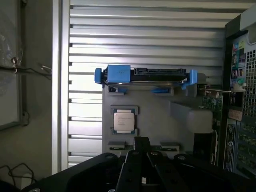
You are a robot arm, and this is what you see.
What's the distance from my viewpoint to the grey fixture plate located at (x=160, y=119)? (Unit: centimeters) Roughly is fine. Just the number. 33
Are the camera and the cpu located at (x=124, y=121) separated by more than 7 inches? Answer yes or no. Yes.
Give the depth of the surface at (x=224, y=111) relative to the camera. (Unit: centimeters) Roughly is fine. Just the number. 32
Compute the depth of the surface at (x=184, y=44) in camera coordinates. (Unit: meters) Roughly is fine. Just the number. 0.33
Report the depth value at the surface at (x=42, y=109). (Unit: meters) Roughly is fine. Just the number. 1.16
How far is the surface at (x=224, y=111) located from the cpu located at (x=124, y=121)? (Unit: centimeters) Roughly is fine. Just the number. 21
